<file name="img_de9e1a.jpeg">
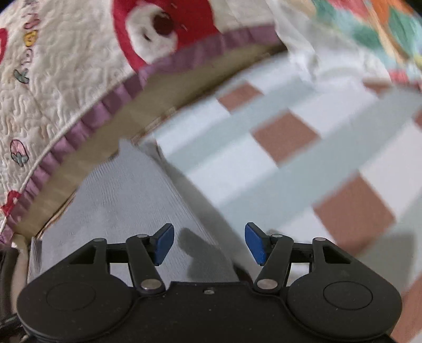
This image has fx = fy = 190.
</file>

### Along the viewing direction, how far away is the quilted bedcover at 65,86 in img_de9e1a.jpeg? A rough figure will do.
Approx. 27 cm

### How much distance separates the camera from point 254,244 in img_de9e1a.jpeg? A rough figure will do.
Approx. 11 cm

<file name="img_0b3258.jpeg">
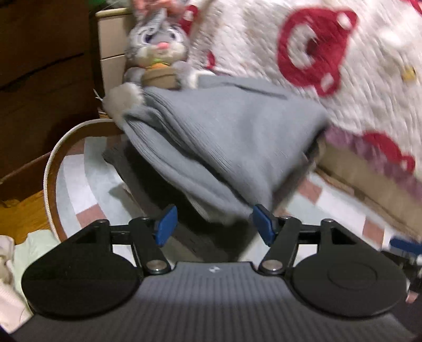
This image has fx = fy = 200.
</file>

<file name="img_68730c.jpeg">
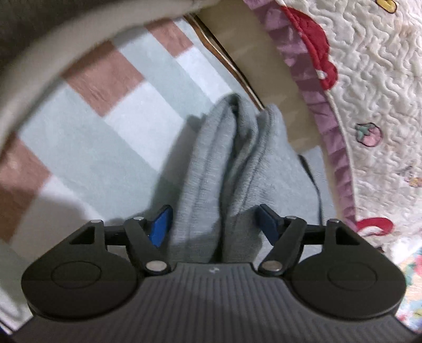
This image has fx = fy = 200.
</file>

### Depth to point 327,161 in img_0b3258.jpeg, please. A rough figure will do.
Approx. 47 cm

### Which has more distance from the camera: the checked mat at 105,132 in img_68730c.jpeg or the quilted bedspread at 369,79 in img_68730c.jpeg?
The quilted bedspread

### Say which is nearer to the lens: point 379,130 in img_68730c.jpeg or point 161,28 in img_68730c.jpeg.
Point 161,28 in img_68730c.jpeg

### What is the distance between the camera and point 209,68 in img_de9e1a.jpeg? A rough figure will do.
Approx. 35 cm

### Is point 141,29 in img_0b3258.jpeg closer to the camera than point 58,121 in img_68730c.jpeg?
No

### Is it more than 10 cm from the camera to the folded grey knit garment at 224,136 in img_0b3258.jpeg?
Yes

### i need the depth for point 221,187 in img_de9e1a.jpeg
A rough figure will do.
Approx. 24 cm

